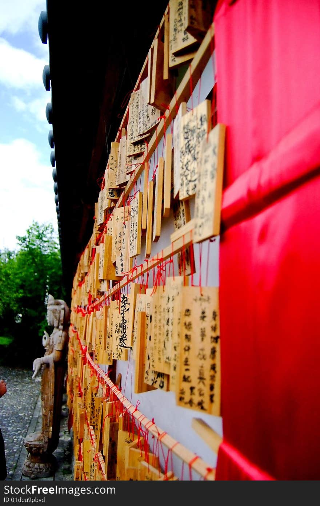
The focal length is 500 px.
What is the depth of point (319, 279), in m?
0.751
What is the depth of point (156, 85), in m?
1.312
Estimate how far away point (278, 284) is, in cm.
80.7
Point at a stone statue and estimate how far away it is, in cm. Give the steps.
Pixel: (49, 394)
Opposite edges: (39, 477), (60, 299)
Apparent size = sqrt((60 - 39)^2 + (477 - 299)^2) = 179 px
Real size ≈ 135.3 cm
Distance = focal length * real size / apparent size = 500 * 135.3 / 179 = 377.9 cm
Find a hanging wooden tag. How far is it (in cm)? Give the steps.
Pixel: (199, 350)
Opposite edges: (199, 287), (199, 410)
Apparent size = 410 - 287 = 123 px
Real size ≈ 22.9 cm
Distance = focal length * real size / apparent size = 500 * 22.9 / 123 = 93.1 cm
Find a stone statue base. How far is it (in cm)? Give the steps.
Pixel: (38, 457)
Opposite edges: (35, 432), (40, 477)
Apparent size = sqrt((40 - 35)^2 + (477 - 432)^2) = 45 px
Real size ≈ 33.0 cm
Distance = focal length * real size / apparent size = 500 * 33.0 / 45 = 366.7 cm
